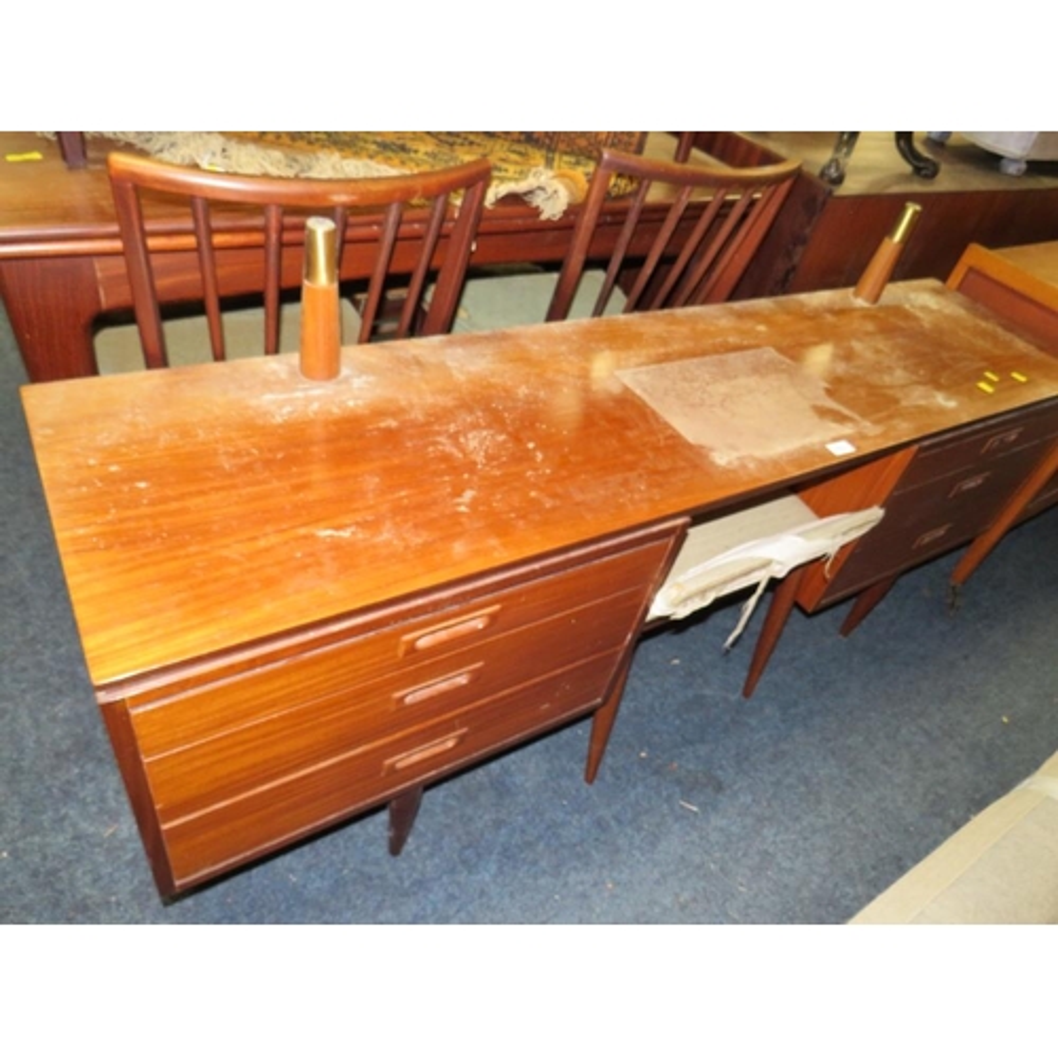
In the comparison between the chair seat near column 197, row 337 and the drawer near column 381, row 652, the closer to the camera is the drawer.
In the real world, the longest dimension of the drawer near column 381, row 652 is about 50.8 cm.
